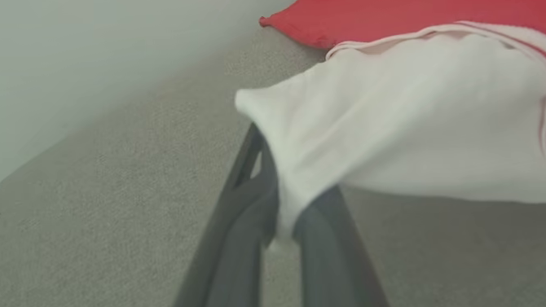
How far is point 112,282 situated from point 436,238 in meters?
0.217

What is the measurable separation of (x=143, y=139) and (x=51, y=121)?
1.089 feet

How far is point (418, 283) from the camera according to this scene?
214 mm

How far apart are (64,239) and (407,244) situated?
10.63 inches

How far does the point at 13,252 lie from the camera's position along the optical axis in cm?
36.3

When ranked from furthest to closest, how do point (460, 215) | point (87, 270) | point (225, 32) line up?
point (225, 32)
point (87, 270)
point (460, 215)

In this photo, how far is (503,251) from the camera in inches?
8.11

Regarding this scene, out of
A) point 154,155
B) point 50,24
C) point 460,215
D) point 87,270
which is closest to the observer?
point 460,215

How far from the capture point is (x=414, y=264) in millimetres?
220

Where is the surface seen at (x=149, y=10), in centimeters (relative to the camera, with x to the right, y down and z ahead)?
(-16.9, -19.6, 53.7)

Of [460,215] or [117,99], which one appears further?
[117,99]

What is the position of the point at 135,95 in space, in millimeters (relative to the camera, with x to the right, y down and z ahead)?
(-213, -92, 631)

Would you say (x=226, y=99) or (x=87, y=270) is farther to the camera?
(x=226, y=99)

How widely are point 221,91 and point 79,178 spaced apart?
15.3cm

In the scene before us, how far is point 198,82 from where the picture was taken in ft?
1.337

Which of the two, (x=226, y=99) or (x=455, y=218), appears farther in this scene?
(x=226, y=99)

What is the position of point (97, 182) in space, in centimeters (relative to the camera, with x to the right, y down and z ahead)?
(-15.5, 2.4, 37.1)

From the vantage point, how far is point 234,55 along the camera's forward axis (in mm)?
413

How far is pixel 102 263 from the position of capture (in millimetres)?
309

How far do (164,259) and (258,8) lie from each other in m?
0.407

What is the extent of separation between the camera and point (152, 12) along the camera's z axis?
54.0 cm

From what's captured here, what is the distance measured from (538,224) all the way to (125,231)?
275 millimetres

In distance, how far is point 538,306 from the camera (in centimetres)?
18.9
